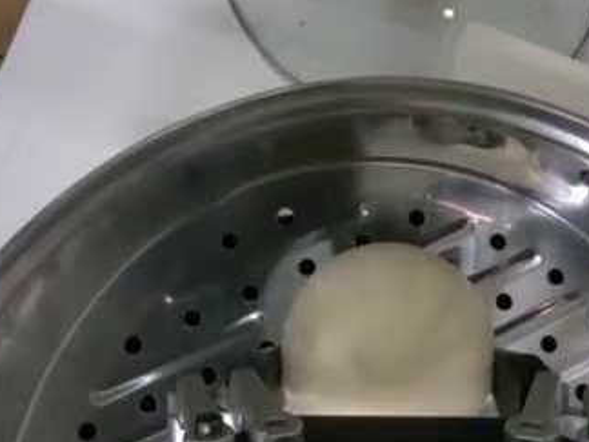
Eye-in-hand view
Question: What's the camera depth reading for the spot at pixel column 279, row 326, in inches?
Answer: 9.5

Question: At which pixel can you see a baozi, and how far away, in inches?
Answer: column 382, row 328, 8.9 inches

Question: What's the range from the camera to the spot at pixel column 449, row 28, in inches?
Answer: 16.3

